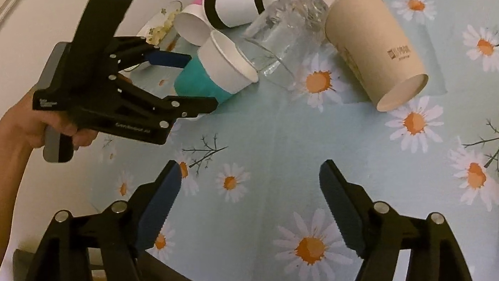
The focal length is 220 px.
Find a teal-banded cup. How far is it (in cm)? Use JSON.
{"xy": [220, 71], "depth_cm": 21.1}
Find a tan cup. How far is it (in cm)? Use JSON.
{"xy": [362, 28], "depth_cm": 14.0}
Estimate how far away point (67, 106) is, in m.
0.125
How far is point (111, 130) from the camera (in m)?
0.143
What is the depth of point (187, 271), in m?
0.184
